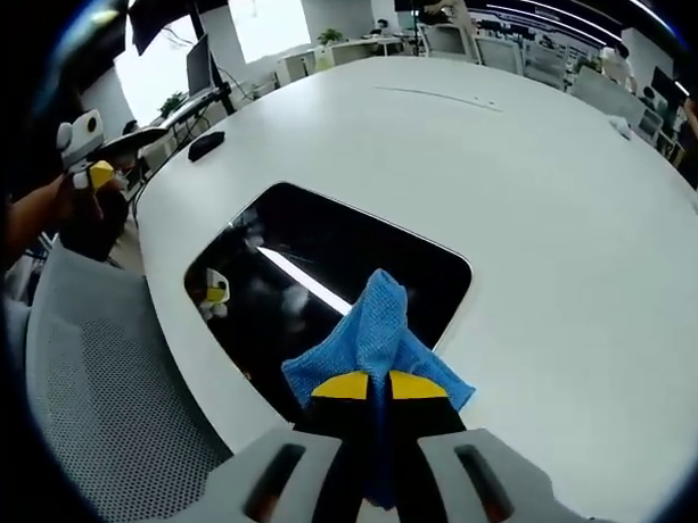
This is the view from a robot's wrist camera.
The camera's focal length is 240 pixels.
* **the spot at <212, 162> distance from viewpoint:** 0.384 meters
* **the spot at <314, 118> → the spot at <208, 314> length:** 0.374 meters
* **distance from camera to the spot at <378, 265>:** 0.168 meters
